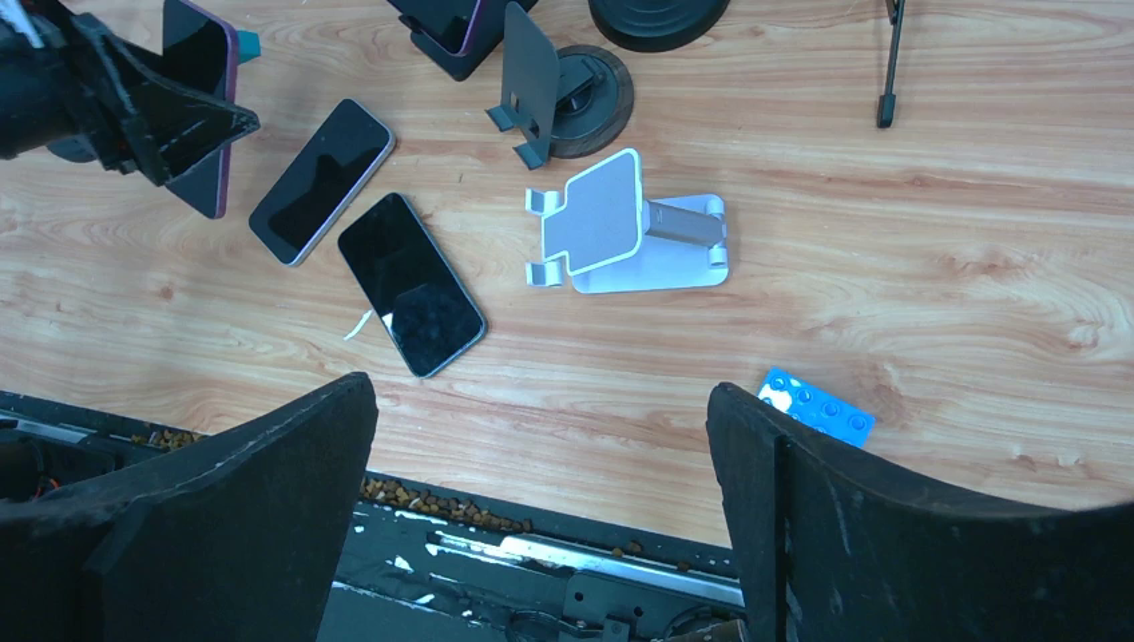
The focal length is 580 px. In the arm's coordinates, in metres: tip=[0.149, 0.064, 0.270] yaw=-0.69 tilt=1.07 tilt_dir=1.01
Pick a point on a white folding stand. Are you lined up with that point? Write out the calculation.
White folding stand: at (629, 234)
Going straight down, the gripper lands at: (642, 408)
Offset right in the picture ≈ 0.005 m (measured in the arm's xy plane; from this camera angle, the point appears left of the landing spot)
Offset up in the picture ≈ 0.095 m
Picture right, in the arm's axes = (cos(yaw), sin(yaw)) = (cos(-0.69), sin(-0.69)) = (0.771, -0.637)
Picture up, in the arm's axes = (-sin(yaw), cos(yaw)) = (0.637, 0.771)
Move = offset right × picture right + offset up × picture up = 0.005 × (0.771, -0.637) + 0.095 × (0.637, 0.771) = (0.064, 0.070) m
Goal = tip + move = (0.149, 0.064) + (0.064, 0.070) = (0.213, 0.134) m
Distance to move = √(0.064² + 0.070²) = 0.095 m
Lined up (within 0.02 m)? 0.095 ≥ 0.02, so no
